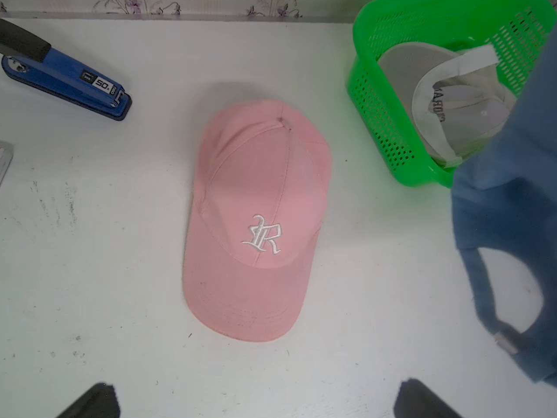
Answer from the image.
[request] Which way, left or right, would I slide the gripper in a photo edit to move it away from the blue stapler?
A: left B: right
[reply] B
[request] Which direction, left or right, in the camera's frame, would you tell someone to slide the blue stapler so it sits level with the gripper side to side?
A: right B: left
[reply] A
